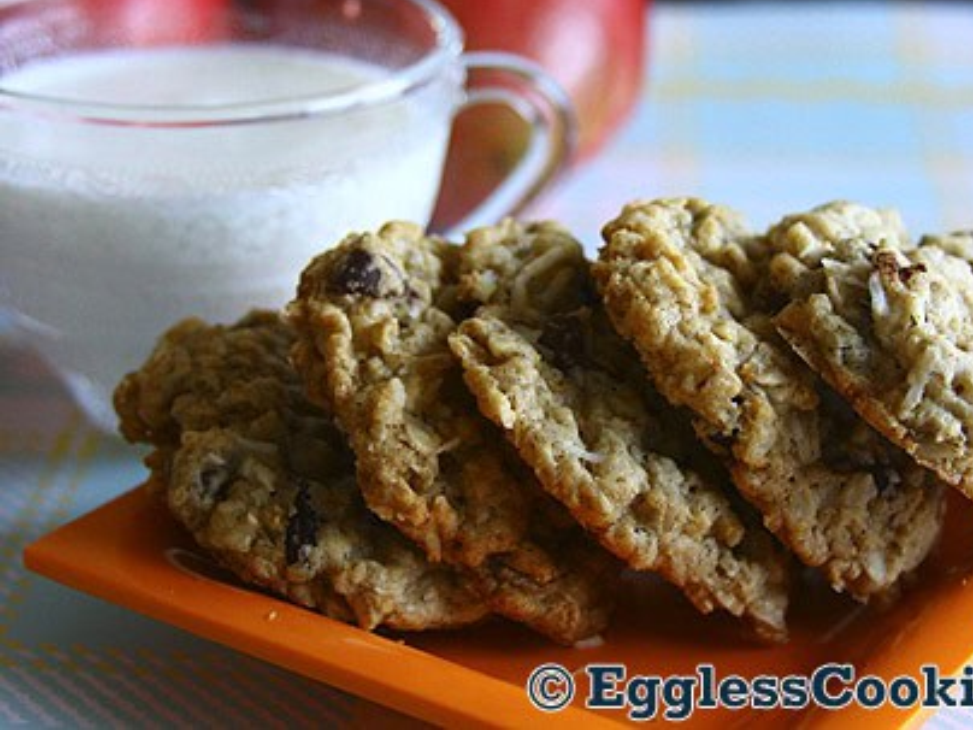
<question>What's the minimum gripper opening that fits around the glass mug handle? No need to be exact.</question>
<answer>About 23 millimetres.</answer>
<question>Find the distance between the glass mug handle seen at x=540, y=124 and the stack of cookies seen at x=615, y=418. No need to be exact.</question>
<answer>About 159 millimetres.</answer>
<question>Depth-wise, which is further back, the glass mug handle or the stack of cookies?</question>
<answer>The glass mug handle.</answer>
